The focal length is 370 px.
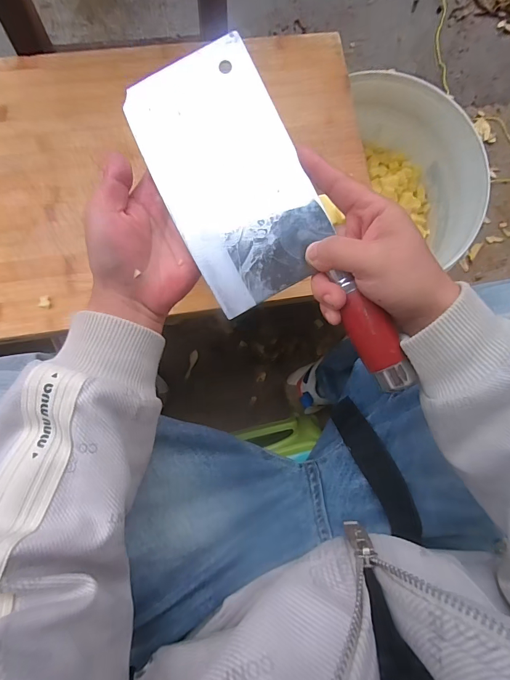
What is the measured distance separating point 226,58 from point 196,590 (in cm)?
44.4

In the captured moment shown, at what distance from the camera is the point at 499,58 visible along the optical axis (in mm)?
888

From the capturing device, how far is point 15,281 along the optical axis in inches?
16.08

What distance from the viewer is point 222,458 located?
1.227 feet

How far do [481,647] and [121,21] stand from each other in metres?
1.159

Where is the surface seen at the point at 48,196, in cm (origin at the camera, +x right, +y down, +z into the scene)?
(-24.0, -16.7, 42.8)

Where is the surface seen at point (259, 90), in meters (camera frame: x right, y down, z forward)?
(0.003, -0.185, 0.273)

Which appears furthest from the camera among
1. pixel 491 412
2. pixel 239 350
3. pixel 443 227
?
pixel 239 350

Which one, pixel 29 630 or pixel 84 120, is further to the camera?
pixel 84 120

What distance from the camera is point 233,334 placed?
2.564 feet

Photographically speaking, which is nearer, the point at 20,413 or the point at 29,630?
the point at 29,630

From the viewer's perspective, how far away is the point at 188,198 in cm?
28.1

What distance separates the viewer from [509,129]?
2.863 ft

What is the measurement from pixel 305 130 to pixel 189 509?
45.6 centimetres

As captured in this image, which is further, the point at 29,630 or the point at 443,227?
the point at 443,227

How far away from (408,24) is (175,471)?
112.4cm

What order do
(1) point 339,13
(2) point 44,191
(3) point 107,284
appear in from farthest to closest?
(1) point 339,13 > (2) point 44,191 > (3) point 107,284

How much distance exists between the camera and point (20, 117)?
43.9cm

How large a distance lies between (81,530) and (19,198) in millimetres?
376

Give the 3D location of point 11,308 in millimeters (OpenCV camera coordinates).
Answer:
(-268, -34, 403)

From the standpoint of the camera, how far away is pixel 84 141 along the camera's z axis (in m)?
0.441

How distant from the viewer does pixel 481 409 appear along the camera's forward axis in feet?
0.779

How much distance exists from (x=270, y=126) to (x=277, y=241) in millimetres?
86
